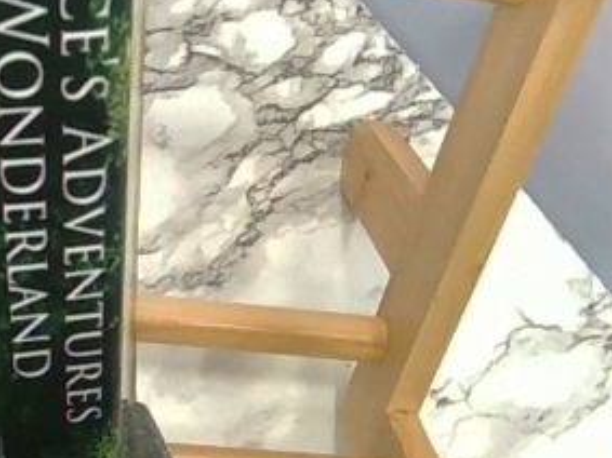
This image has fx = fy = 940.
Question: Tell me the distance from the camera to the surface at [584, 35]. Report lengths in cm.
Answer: 25

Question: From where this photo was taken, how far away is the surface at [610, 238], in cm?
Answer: 40

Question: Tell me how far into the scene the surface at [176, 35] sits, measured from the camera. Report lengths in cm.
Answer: 36

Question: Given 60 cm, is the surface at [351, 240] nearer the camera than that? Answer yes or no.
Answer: yes

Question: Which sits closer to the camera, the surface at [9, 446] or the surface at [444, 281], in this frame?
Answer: surface at [9, 446]

